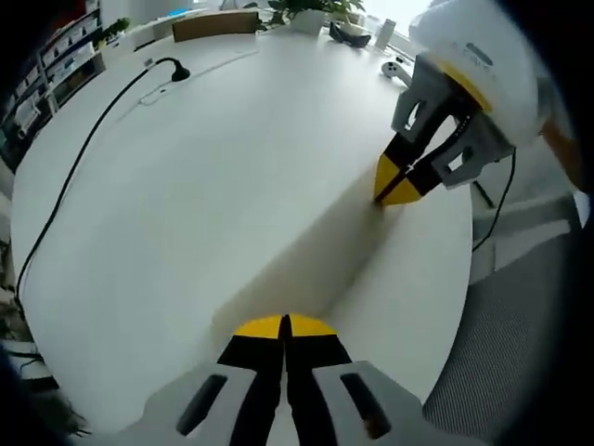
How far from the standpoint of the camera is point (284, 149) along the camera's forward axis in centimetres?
21.3

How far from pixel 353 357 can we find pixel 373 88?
495 millimetres

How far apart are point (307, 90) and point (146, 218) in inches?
12.10

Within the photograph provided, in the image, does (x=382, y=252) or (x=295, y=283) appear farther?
(x=382, y=252)

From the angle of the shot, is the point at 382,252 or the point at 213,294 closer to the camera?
the point at 213,294

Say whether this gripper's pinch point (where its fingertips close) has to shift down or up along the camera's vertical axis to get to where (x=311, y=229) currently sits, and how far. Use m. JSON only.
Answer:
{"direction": "up", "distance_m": 0.047}

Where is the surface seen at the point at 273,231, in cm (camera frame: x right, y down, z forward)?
(-1.5, 0.6, 17.5)

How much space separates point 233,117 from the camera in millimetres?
224

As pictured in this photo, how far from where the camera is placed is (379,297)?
0.17 meters

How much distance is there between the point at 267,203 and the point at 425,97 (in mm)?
163

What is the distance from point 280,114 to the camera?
238 mm

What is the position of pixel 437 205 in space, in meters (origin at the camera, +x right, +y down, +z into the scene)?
(0.219, -0.029, 0.229)

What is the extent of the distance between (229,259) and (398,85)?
63.6cm

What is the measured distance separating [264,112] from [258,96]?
0.159 ft

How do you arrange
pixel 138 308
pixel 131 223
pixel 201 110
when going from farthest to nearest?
pixel 201 110 > pixel 131 223 > pixel 138 308

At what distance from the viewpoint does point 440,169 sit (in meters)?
0.11

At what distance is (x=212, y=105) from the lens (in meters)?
0.23

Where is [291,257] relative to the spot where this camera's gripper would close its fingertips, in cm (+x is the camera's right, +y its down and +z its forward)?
(0.4, -2.2, 4.4)

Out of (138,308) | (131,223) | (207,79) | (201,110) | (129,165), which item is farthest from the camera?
(207,79)

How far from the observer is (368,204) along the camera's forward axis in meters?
0.20

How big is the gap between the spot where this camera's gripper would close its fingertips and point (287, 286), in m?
0.03

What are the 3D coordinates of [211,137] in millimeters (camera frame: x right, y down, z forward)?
(-94, -104, 205)

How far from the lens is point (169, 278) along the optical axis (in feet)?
0.47

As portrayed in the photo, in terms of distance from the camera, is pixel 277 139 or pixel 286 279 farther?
pixel 277 139

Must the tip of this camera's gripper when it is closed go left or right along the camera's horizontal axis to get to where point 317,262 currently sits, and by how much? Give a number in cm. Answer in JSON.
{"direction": "right", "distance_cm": 2.7}

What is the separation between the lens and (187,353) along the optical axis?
122 millimetres

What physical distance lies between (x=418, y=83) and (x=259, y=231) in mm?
176
